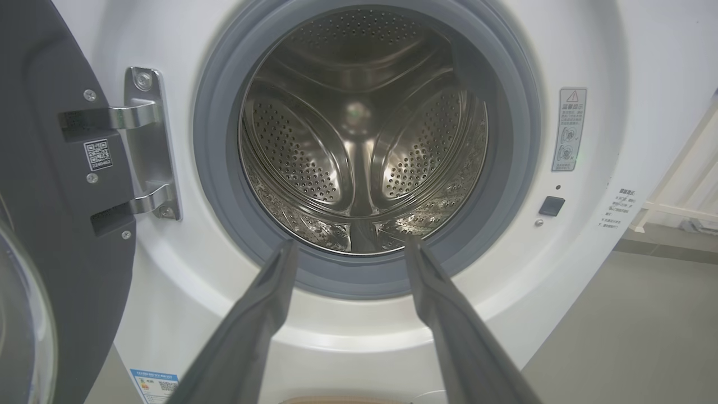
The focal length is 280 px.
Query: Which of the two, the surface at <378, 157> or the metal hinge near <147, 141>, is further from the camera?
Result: The surface at <378, 157> is more distant.
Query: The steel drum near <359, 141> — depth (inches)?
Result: About 23.4 inches.
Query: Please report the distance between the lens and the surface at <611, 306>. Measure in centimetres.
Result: Estimated at 92.5 centimetres.
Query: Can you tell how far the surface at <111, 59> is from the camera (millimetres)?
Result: I'd estimate 201 millimetres.
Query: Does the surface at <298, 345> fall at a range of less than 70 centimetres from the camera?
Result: Yep.
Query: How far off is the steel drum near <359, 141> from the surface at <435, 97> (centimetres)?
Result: Around 17.5 centimetres.
